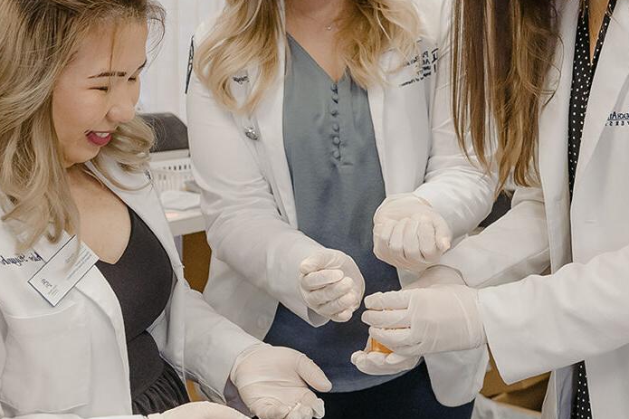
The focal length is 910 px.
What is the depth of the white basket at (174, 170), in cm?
273.0
